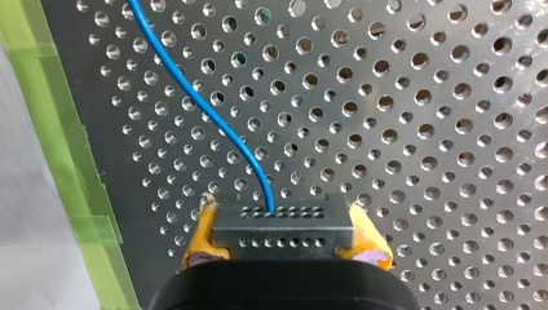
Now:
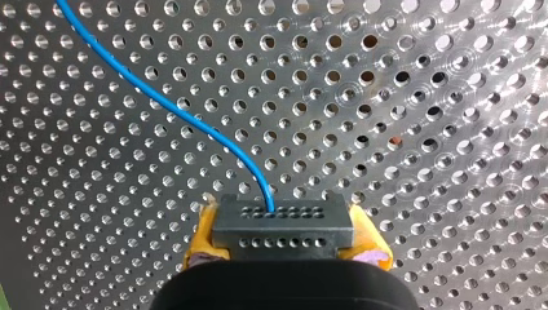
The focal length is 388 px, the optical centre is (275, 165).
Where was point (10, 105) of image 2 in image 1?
[171, 146]
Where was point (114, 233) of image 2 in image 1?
hidden
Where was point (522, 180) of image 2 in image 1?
out of view
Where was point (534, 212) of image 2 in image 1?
out of view
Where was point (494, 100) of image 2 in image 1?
out of view
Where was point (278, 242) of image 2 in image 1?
moved
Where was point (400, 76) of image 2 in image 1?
out of view
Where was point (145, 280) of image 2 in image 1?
out of view
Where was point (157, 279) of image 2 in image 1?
out of view
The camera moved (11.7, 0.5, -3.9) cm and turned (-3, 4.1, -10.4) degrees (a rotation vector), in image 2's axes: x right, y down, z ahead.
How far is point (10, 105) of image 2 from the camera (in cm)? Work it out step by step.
Match in image 1: (171, 146)
Lens distortion: small
Without the rotation = (171, 146) rotated by (3, -4.1, 10.4) degrees = (147, 103)
Shift in x = 147 - 10 = 137 px
Pixels from centre = 147 - 275 = -128 px
Depth = (focal length · move right - pixels from centre · move ahead) / shift = (388 · 11.7 - (-128) · (-3.9)) / 137 = (4539.6 - 499.2) / 137 = 4040.4 / 137 = 29.5 cm
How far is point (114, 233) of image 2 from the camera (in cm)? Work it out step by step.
Match in image 1: hidden, so can't triangulate
Depth ≈ 32.7 cm
